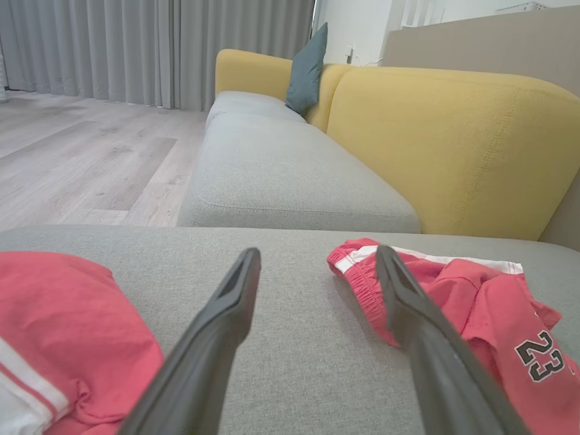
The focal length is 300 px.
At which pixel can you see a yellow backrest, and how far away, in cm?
(461, 150), 64.6 cm

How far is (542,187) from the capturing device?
623 millimetres

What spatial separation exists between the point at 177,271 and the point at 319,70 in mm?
1705

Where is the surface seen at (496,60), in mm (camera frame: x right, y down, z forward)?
(685, -525, 929)

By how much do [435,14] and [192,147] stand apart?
5.562 feet

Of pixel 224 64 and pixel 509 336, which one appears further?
pixel 224 64

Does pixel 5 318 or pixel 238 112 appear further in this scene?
pixel 238 112

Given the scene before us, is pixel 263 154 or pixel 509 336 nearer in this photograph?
pixel 509 336

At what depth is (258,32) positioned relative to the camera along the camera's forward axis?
10.625ft

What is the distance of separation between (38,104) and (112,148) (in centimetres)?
144.4

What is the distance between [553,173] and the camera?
0.612m

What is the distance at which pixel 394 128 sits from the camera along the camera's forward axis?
936 mm

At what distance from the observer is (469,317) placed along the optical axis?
0.219m

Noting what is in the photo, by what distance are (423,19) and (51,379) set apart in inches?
80.60

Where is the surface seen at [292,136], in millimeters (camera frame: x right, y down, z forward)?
(10, -300, 1121)

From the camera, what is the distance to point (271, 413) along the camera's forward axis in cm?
19.9

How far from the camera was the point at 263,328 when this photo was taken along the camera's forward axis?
0.867 feet

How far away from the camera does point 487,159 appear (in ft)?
1.969
